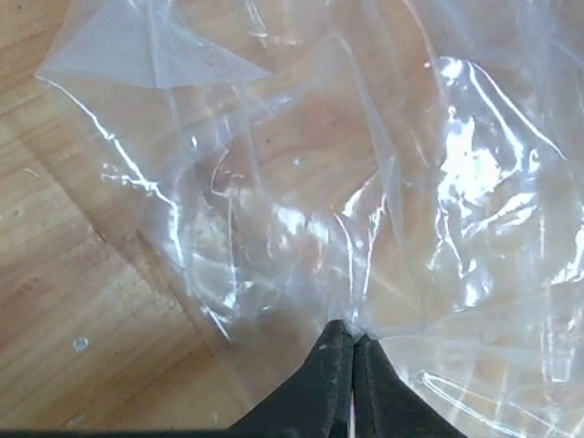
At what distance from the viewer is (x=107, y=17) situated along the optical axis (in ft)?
0.438

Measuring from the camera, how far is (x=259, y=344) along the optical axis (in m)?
0.147

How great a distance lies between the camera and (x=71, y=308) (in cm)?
12.6

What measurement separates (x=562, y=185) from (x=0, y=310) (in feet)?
0.619

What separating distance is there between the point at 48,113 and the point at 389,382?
8.8 cm

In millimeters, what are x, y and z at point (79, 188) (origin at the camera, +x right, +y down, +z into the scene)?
(-45, -6, 128)

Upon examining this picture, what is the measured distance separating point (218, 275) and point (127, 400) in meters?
0.035

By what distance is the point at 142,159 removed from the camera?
13.6cm

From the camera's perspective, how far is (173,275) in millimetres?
138

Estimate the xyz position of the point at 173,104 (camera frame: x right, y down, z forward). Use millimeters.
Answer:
(-27, -26, 140)

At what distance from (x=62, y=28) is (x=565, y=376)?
197 mm

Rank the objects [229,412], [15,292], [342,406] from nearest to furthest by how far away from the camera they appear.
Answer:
1. [342,406]
2. [15,292]
3. [229,412]

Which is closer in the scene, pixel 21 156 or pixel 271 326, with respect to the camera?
pixel 21 156

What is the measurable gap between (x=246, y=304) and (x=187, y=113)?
4.8 cm

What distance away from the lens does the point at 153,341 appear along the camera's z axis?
13.4 centimetres

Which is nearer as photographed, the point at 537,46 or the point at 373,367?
the point at 373,367

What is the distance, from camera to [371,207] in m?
0.168

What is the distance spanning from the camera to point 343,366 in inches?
4.40

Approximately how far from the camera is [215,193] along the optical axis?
0.144 meters

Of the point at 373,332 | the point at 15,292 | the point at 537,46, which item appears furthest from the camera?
the point at 537,46

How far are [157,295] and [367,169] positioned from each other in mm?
70

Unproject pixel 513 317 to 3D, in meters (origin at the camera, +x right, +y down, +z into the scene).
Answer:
(0.078, 0.034, 0.194)

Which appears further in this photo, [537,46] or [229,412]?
[537,46]
